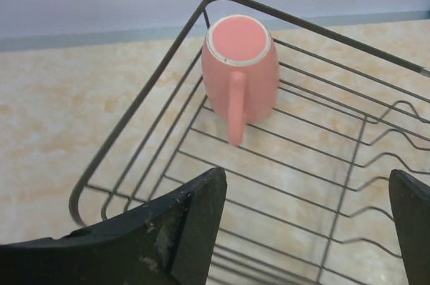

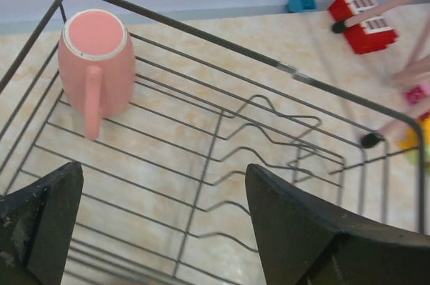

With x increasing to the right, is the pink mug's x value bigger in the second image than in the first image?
no
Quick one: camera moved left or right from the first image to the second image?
right
